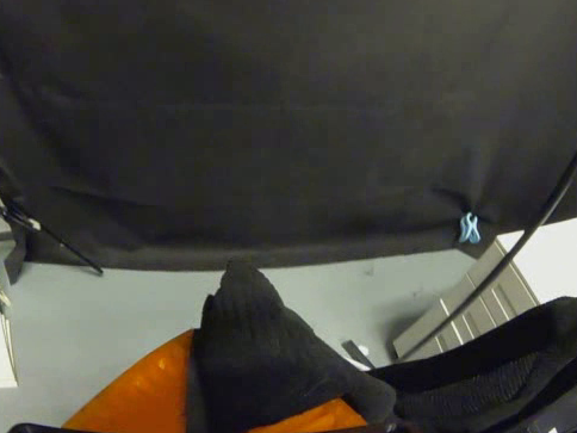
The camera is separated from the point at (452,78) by 96.0 cm.
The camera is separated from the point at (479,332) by 78.4 cm.
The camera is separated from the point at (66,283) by 109.5 cm.
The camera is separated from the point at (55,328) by 96.1 cm.
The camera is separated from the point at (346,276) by 138.8 cm.
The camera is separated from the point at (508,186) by 143.5 cm.
